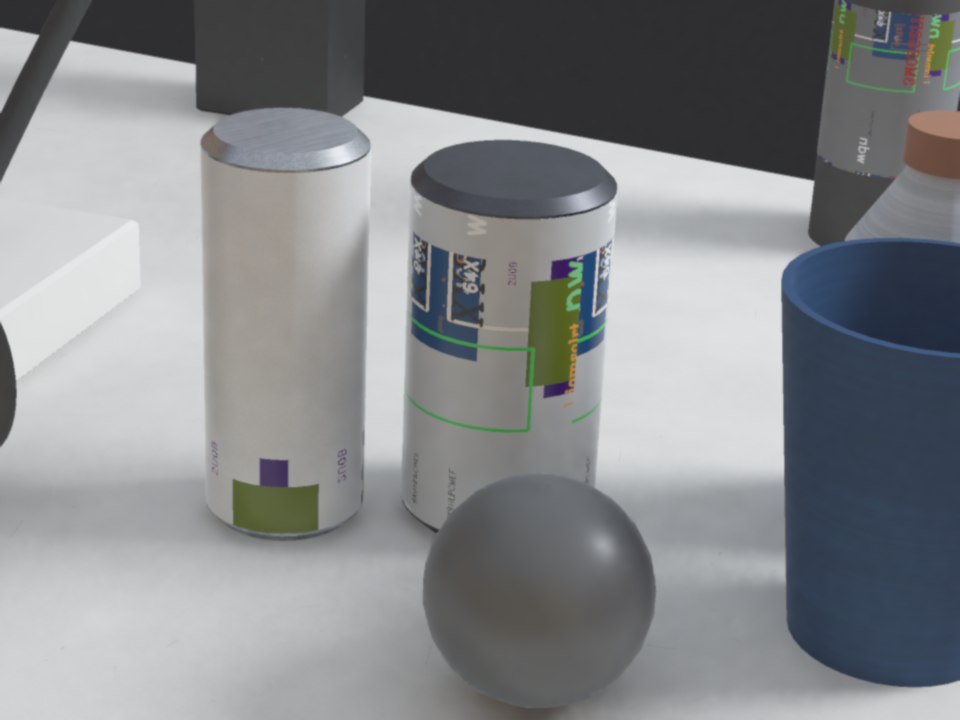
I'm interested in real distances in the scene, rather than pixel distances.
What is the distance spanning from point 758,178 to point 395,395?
12.69 inches

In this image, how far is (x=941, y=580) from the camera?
22.59 inches

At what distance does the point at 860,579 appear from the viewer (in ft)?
1.903

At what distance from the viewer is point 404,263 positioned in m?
0.886

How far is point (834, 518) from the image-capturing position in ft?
1.892

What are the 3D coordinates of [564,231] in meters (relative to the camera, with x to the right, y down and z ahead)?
(0.026, -0.039, 0.613)

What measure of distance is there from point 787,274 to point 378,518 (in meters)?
0.172

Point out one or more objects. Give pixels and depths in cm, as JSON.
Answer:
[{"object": "can", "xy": [285, 320], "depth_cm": 62.1}]

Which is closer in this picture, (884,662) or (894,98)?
(884,662)

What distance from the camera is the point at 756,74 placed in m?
1.353

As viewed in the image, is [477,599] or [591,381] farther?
[591,381]

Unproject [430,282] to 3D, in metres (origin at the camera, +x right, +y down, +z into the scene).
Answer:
(-0.016, -0.024, 0.629)

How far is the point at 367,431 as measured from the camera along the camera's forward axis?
28.88 inches

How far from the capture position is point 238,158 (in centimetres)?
60.4

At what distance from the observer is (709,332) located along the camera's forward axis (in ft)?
2.725

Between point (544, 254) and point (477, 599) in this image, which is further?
point (544, 254)

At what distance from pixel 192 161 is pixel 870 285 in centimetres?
47.1

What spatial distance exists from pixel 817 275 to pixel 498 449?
0.116 meters
